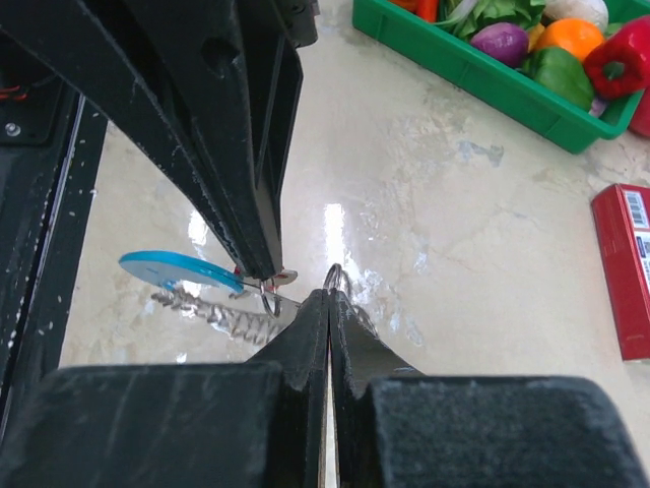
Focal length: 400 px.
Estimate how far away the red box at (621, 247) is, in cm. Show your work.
True size ~ 17.5 cm
Endpoints: (621, 185), (621, 350)
Apparent size = 350 - 185 = 165 px
Depth = focal length * true size / apparent size = 400 * 17.5 / 165 = 42.4 cm
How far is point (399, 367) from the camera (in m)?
0.08
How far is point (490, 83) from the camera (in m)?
0.48
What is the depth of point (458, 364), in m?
0.39
